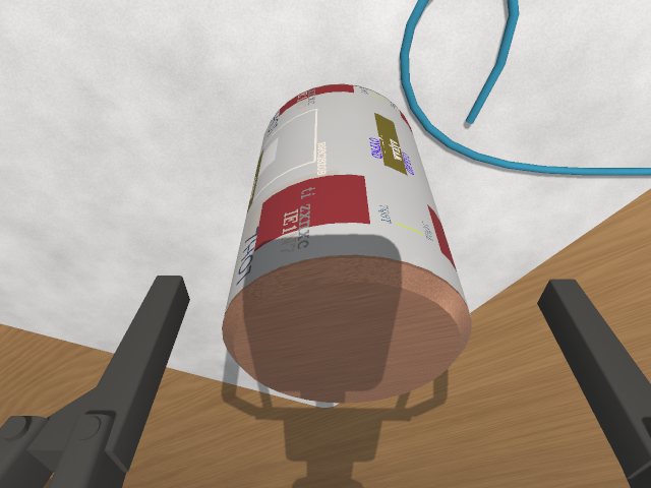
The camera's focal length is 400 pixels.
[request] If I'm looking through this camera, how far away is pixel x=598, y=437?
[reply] 45.5 centimeters
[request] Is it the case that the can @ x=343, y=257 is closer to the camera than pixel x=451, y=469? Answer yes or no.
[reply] Yes
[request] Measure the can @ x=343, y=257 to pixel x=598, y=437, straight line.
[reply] 52.3 centimeters
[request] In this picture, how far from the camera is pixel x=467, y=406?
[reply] 39.7 centimeters
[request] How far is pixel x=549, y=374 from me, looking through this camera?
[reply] 35.2 centimeters
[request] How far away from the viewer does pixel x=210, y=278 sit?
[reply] 26.1 centimeters
